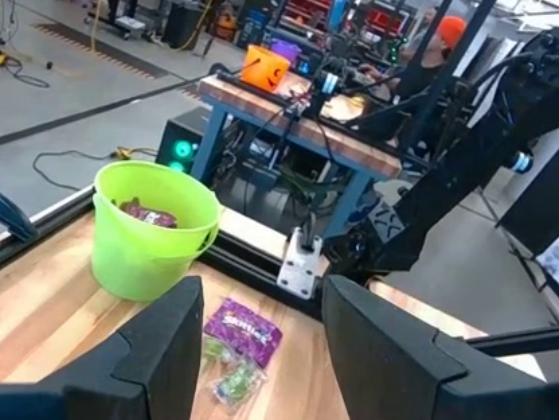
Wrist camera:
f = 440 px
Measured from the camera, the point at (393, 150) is 5.5 feet away.
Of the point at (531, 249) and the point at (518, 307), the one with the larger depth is the point at (531, 249).
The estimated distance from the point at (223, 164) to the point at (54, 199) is 3.1 feet.
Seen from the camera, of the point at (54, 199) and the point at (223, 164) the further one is the point at (223, 164).
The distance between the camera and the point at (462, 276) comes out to 10.8 feet.
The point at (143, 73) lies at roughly 15.0 feet from the camera.
